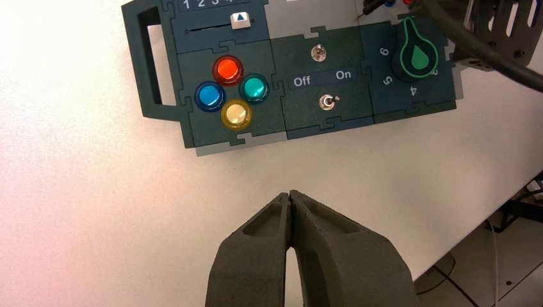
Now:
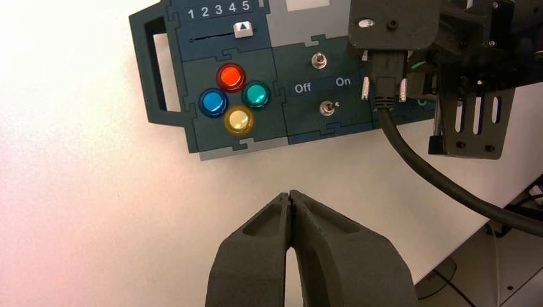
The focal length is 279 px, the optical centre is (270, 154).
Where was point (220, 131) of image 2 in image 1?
[217, 126]
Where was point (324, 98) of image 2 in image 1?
[324, 92]
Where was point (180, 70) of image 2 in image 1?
[175, 62]
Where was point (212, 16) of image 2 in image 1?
[208, 7]
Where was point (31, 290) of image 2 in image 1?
[26, 288]
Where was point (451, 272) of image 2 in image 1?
[450, 268]
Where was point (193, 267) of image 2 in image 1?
[191, 264]
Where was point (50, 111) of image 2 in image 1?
[42, 105]
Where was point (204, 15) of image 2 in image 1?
[200, 5]
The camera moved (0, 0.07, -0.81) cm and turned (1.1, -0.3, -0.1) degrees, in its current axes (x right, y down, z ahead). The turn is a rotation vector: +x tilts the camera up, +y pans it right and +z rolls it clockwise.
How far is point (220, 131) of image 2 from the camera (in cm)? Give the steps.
In image 1: (217, 126)
Lens distortion: small
With the camera's turn undone = (217, 126) rotated by (-1.1, 0.3, 0.1) degrees = (219, 131)
Shift in x = 219 - 220 = -1 px, too small to triangulate
Estimated depth ≈ 30.4 cm
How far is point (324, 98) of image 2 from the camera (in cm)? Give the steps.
In image 1: (324, 92)
Lens distortion: small
With the camera's turn undone = (324, 92) rotated by (-1.1, 0.3, 0.1) degrees = (325, 98)
Shift in x = 325 - 324 = 1 px, too small to triangulate
Estimated depth ≈ 31.1 cm
